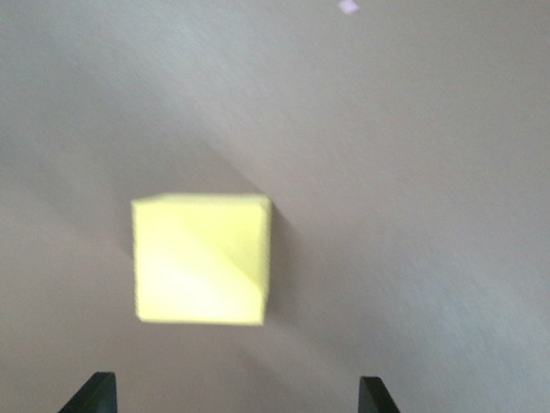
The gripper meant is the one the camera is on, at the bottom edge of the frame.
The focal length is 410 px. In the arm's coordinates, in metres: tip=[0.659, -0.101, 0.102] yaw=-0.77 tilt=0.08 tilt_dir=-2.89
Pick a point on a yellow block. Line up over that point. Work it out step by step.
Yellow block: pixel (200, 244)
Where the gripper would land: (255, 310)
Error right in the image ≈ -0.022 m
Error up in the image ≈ 0.054 m
Image right, in the arm's axes = (cos(yaw), sin(yaw)) = (cos(-0.77), sin(-0.77)) = (0.718, -0.696)
Image up, in the arm's axes = (-sin(yaw), cos(yaw)) = (0.696, 0.718)
Move = error right · image right + error up · image up = -0.022 · (0.718, -0.696) + 0.054 · (0.696, 0.718) = (0.022, 0.054) m
Goal = tip + move = (0.659, -0.101) + (0.022, 0.054) = (0.681, -0.047) m
Distance to move = √(0.022² + 0.054²) = 0.058 m
Lined up before moving (within 0.02 m)? 0.058 ≥ 0.02, so no
